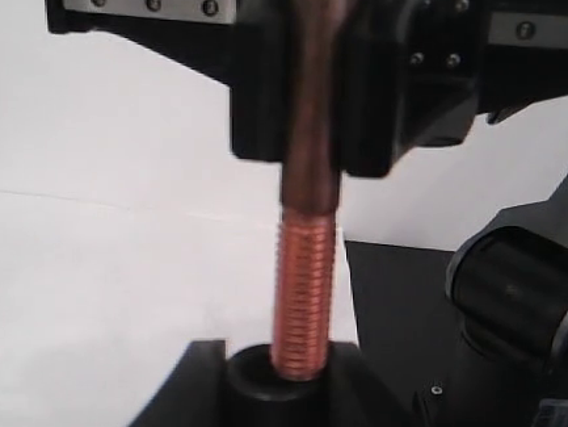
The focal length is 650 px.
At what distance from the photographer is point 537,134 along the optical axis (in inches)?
26.08

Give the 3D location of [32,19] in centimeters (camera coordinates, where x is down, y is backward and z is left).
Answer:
(-18.5, -61.6, 24.0)

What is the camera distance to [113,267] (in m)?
0.61

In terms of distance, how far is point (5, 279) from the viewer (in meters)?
0.59

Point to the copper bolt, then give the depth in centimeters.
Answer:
(307, 284), 9.5 centimeters

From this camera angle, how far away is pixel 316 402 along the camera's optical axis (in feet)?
0.33

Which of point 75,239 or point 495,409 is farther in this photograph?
point 75,239

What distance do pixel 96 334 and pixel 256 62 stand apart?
49.1cm

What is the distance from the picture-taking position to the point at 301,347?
0.10 meters

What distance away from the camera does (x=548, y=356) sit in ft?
1.29

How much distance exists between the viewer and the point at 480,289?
418 mm

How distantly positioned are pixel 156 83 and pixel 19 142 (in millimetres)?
168

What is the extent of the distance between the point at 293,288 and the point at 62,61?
0.60m

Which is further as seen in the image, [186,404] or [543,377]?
[543,377]

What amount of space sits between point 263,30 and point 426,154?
2.040ft

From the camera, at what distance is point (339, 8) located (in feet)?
0.26

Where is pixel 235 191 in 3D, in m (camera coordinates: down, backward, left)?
(-0.024, -0.688, 0.052)

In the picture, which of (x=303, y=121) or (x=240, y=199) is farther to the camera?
(x=240, y=199)
